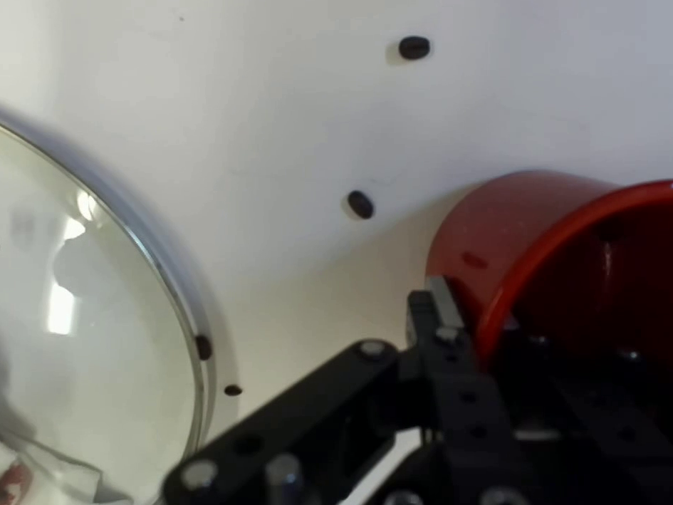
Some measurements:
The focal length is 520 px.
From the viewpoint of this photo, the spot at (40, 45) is 19.1 cm away.
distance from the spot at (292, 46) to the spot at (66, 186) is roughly 10.4 cm
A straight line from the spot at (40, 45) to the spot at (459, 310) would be 17.2 cm long.
